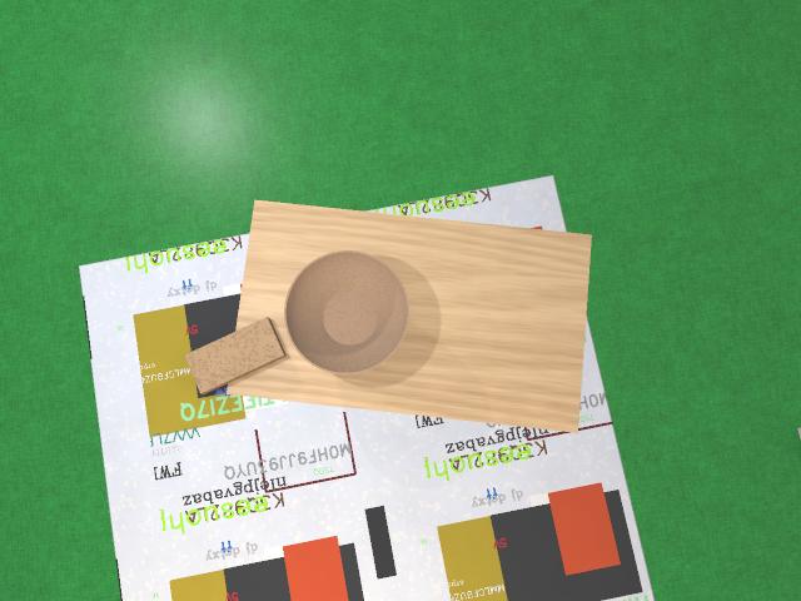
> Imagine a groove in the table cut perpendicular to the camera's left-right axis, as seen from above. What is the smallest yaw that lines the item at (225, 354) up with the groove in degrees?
About 68 deg.
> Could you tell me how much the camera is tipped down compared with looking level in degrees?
About 81 deg.
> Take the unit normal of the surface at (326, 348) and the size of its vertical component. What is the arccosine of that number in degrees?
About 49 deg.
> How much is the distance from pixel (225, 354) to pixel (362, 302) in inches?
About 8 inches.
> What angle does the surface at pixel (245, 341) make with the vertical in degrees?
About 90 deg.
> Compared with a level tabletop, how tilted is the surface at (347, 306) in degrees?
About 0 deg.
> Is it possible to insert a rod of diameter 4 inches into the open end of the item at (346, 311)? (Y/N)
Y.
